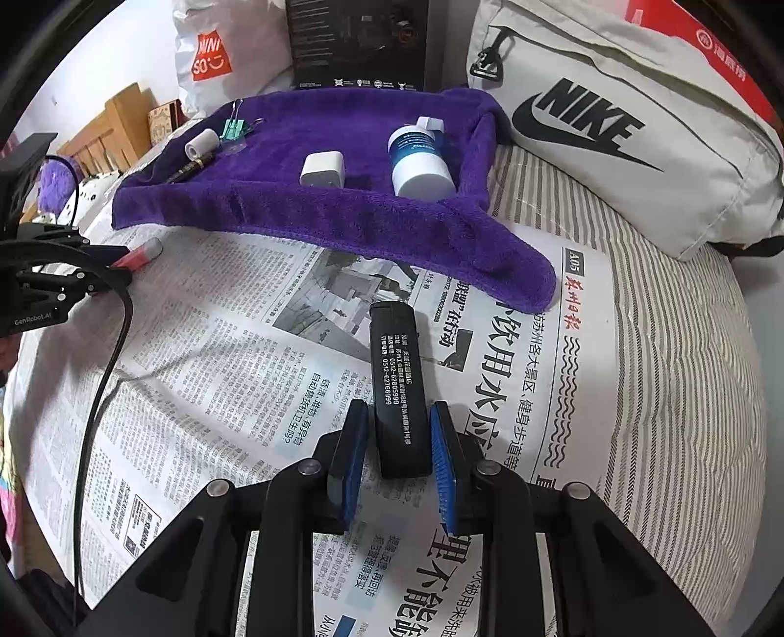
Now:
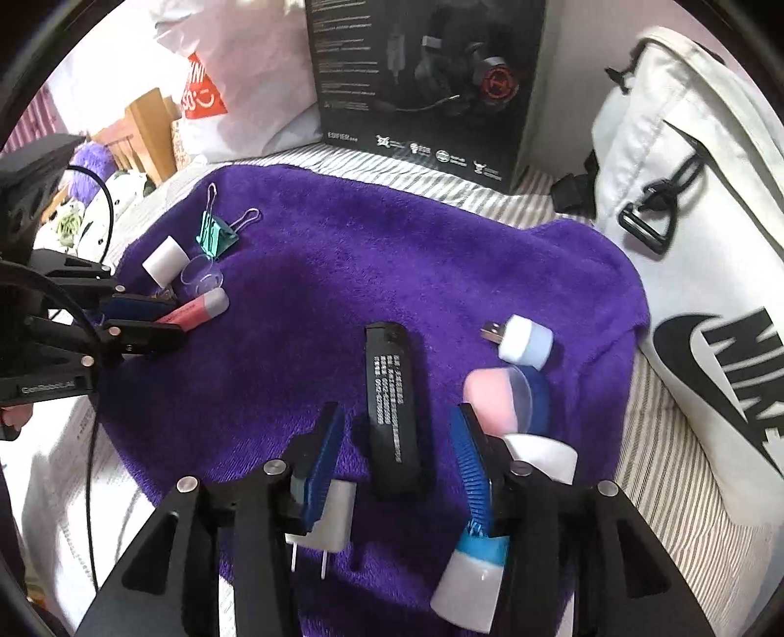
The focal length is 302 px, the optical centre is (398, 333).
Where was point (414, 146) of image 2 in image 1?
[359, 81]
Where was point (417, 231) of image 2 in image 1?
[365, 104]
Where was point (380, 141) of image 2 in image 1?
[337, 82]
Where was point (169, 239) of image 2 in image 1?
[207, 129]
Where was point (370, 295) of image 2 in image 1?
[342, 131]
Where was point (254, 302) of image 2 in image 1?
[271, 145]
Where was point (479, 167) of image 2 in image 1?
[401, 85]
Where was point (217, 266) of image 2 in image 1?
[240, 142]
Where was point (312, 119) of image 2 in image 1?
[288, 77]
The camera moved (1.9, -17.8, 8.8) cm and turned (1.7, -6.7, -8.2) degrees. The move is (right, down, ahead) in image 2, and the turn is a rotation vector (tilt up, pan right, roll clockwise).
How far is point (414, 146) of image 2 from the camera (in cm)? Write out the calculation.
Same point in image 1: (359, 81)
Lens distortion: too large to triangulate
Depth ≈ 23.9 cm
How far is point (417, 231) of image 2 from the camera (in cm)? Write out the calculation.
Same point in image 1: (365, 104)
Lens distortion: too large to triangulate
Depth ≈ 17.3 cm
